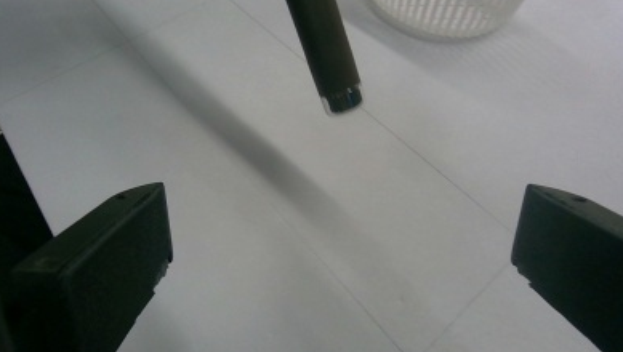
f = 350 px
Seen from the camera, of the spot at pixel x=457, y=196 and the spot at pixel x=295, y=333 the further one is the spot at pixel x=457, y=196.
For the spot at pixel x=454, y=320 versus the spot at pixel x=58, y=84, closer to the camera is the spot at pixel x=454, y=320.
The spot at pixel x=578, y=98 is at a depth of 0.244 metres.
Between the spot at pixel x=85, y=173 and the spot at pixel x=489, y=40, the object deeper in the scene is the spot at pixel x=489, y=40.
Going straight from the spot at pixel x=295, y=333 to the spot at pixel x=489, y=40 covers 0.257 metres.
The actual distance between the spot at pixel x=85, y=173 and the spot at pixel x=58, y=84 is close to 0.090 metres.
